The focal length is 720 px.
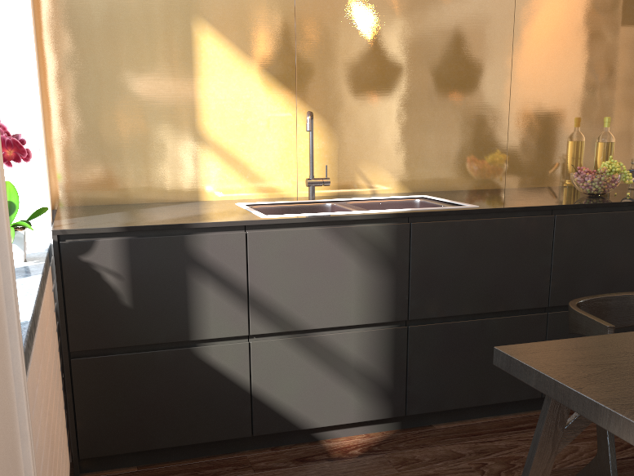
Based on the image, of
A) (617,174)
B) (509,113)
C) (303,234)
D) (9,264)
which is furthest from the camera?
(509,113)

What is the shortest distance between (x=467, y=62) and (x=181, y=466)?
2.23 m

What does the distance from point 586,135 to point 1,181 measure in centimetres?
323

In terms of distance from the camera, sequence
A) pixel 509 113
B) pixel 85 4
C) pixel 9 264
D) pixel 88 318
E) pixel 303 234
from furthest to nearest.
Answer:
pixel 509 113 → pixel 85 4 → pixel 303 234 → pixel 88 318 → pixel 9 264

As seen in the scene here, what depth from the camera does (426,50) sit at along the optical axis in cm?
340

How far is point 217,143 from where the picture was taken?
3.17 meters

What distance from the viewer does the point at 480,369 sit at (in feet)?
9.58

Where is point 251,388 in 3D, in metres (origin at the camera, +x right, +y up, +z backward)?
(-0.24, -0.56, -2.63)

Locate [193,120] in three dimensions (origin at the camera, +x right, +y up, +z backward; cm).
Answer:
(-53, 50, -312)

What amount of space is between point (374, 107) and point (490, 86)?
1.96 ft

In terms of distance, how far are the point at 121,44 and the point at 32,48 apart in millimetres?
575

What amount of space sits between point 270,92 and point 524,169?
1344 mm

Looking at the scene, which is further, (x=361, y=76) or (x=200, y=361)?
(x=361, y=76)

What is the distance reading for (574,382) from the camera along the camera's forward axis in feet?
4.97

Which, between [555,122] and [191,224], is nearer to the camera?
[191,224]

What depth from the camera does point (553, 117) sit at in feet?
12.0

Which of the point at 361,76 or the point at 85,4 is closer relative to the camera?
the point at 85,4

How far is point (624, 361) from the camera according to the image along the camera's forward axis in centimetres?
165

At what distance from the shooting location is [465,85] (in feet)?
11.4

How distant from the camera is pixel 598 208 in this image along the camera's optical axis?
2999 mm

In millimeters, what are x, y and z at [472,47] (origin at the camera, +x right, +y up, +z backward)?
(721, 880, -3466)

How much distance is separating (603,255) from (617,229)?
0.40ft

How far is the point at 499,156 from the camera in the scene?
360cm
